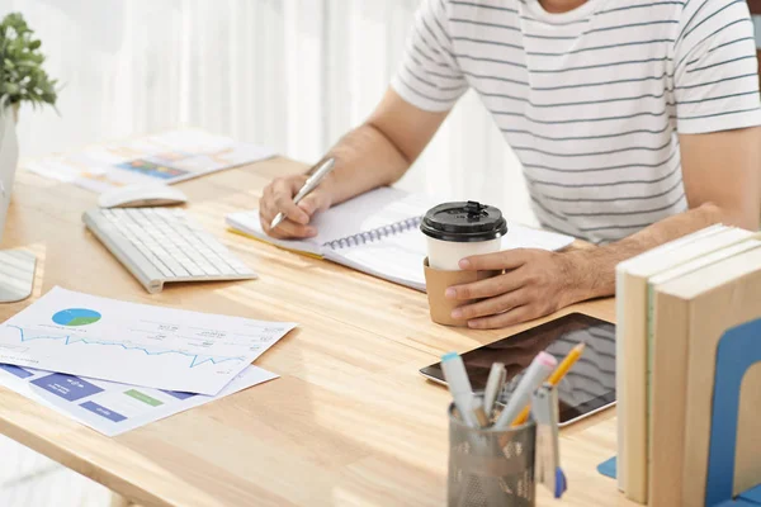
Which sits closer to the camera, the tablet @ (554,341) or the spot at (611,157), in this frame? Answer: the tablet @ (554,341)
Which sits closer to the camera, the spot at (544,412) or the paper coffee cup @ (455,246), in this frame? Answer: the spot at (544,412)
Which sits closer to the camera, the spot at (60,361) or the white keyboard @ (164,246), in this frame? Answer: the spot at (60,361)
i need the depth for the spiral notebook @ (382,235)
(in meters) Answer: 1.754 meters
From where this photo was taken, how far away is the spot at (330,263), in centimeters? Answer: 171.9 centimeters
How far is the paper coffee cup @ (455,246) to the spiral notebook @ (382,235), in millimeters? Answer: 238 millimeters
